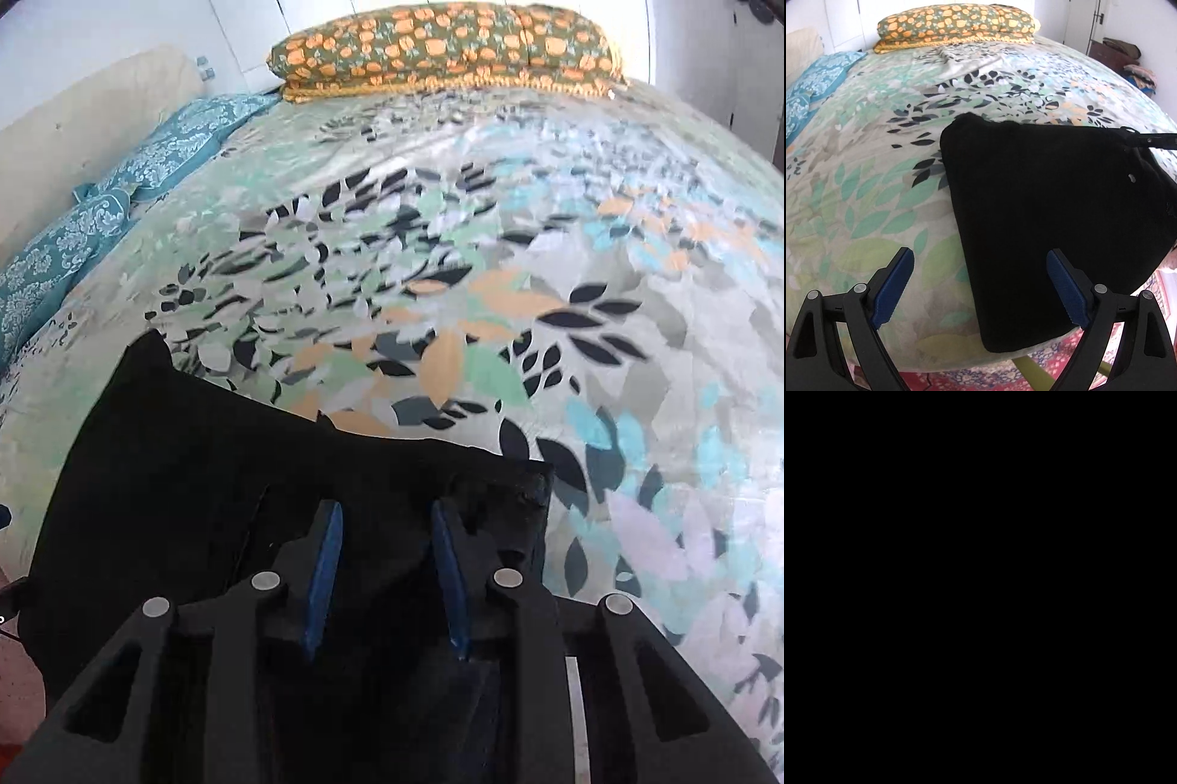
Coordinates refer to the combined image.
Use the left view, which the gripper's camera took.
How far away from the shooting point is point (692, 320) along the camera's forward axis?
20.5cm

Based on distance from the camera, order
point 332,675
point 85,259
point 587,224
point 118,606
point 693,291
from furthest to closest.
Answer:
point 85,259, point 587,224, point 693,291, point 118,606, point 332,675

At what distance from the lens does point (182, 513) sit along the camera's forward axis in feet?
0.501

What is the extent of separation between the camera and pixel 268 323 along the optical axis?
0.296 metres

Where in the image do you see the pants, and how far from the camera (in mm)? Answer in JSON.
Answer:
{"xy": [188, 483], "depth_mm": 161}

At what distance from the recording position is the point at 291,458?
157 mm

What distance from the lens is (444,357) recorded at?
0.230 meters

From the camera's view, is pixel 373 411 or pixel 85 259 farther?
pixel 85 259

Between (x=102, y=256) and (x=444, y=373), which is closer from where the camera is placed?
(x=444, y=373)

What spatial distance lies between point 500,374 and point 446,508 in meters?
0.125

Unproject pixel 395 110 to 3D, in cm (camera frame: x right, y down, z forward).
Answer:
(1.0, -61.1, 63.2)

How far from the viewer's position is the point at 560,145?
1.291 ft

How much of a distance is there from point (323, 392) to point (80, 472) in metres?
0.182

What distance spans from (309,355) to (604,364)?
0.645ft

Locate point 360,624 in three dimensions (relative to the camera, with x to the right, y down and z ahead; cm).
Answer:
(-1.1, 8.2, 11.3)

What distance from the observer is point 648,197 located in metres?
0.299

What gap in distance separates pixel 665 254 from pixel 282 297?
351mm

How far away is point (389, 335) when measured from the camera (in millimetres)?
252
